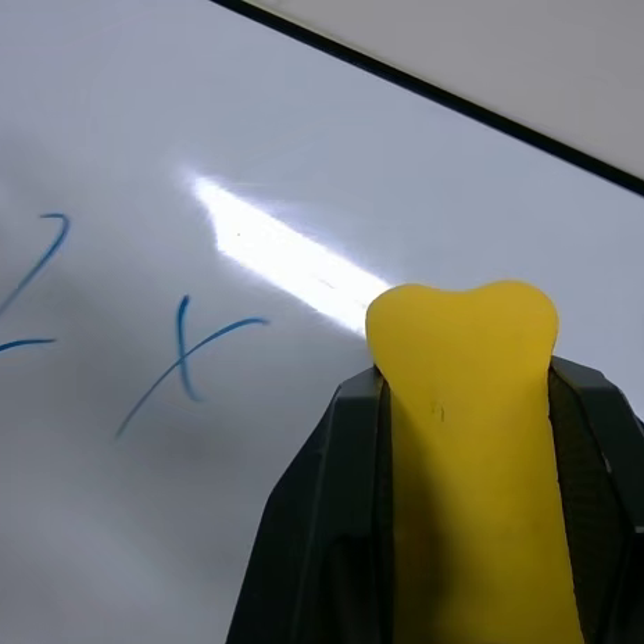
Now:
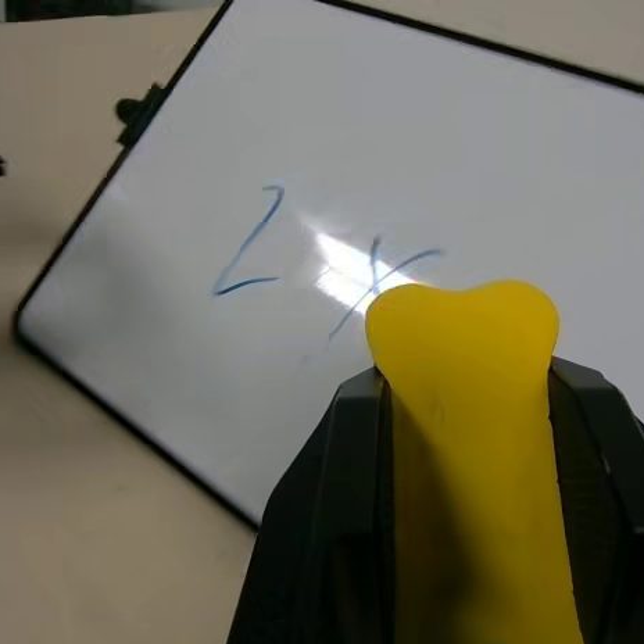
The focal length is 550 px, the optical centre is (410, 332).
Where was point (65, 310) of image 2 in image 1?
out of view
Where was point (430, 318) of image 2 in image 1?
moved
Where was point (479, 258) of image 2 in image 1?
hidden
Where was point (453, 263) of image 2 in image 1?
hidden
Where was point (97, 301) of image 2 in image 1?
out of view
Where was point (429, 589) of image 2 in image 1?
moved
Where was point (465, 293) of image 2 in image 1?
moved
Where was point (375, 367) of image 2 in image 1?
on the gripper
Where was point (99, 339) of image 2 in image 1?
out of view
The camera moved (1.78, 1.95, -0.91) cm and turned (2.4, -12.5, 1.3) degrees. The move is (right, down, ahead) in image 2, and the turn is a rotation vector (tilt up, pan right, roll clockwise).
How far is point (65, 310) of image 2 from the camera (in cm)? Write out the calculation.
In image 1: out of view, so can't triangulate
Depth by eye ~ 23.2 cm
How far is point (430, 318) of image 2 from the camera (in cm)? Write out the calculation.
In image 1: it moved, so can't triangulate
Depth by eye ~ 9.7 cm
